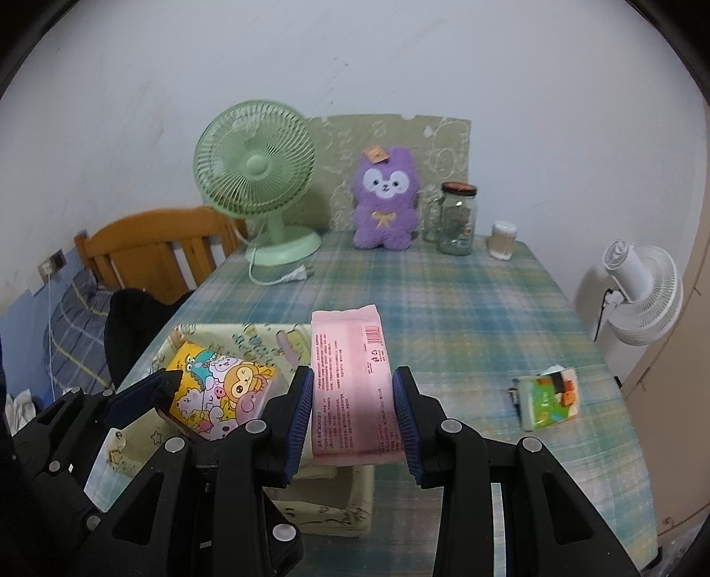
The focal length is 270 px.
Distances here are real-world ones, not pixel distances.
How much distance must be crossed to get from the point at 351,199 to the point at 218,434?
0.592 meters

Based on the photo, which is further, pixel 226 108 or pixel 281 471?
pixel 226 108

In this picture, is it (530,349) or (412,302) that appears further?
(412,302)

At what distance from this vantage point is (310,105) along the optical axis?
1.568ft

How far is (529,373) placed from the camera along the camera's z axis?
28.0 centimetres

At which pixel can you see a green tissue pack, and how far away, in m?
[548, 402], 0.209 m

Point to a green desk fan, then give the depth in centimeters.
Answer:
(258, 178), 39.0 centimeters

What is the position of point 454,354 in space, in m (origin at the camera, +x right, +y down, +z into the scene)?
(0.126, 0.060, 0.319)

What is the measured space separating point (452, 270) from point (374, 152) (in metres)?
0.290

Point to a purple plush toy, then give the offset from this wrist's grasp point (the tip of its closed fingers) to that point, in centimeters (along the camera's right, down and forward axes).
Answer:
[386, 200], offset (6.5, -24.1, 37.3)

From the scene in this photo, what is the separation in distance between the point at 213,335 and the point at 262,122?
343 millimetres

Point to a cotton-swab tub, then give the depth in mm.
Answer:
(502, 240), 487 mm

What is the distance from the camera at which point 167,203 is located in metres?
0.640

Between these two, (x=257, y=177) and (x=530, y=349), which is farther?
(x=257, y=177)

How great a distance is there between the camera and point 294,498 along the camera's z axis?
0.188 meters

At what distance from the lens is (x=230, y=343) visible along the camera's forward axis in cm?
23.8

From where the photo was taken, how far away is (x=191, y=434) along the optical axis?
0.362 ft

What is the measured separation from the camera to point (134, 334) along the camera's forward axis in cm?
61.8

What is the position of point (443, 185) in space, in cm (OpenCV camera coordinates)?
(17.4, -22.9, 46.9)

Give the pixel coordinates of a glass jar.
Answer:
[457, 220]

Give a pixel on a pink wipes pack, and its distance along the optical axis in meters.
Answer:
[349,382], 0.122 meters

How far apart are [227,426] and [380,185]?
0.502m

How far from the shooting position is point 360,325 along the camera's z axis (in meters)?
0.147
